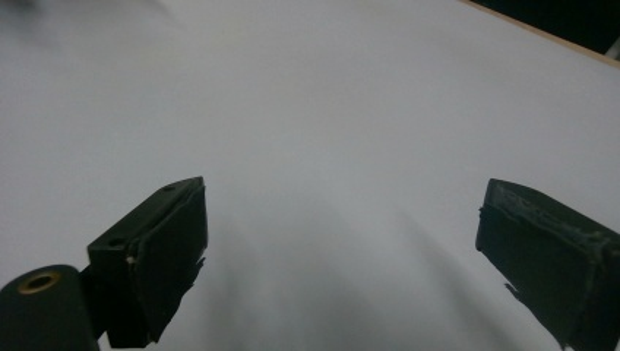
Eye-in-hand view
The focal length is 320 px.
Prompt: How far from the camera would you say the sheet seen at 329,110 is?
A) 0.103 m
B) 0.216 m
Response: B

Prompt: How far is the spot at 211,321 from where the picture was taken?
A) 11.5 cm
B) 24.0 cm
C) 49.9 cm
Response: A

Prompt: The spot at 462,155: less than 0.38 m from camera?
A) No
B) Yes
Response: B

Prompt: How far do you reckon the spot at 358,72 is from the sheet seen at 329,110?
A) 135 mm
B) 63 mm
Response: B

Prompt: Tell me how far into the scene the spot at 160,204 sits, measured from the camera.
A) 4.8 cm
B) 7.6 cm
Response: B

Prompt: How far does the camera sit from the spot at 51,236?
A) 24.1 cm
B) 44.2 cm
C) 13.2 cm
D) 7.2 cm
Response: C

